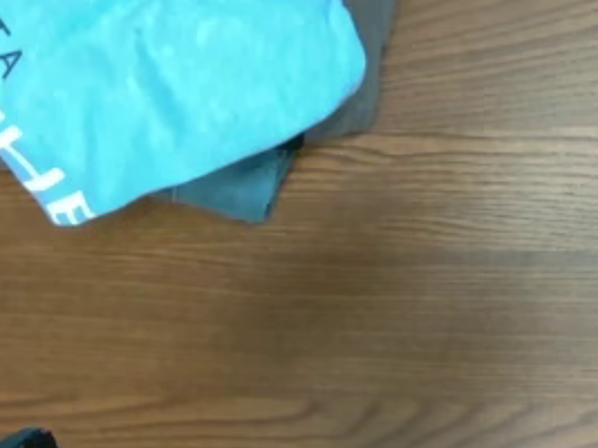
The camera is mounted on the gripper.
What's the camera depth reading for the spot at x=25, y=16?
The depth is 13.5 inches.

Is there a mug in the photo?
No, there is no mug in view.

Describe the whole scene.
A bright turquoise piece of fabric with some lettering lies at the upper left of a brown wood-grain surface, on top of darker blue-grey fabric. Most of the rest of the surface is bare. A small part of something dark shows at the bottom left corner.

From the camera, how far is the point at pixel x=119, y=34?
13.3 inches from the camera.

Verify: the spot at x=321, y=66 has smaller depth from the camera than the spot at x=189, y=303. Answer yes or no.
Yes

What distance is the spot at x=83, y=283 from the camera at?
19.3 inches.

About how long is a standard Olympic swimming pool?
50 metres

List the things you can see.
Turquoise fabric with lettering, darker blue-grey fabric, a brown wood-grain surface and part of a dark object in the corner.

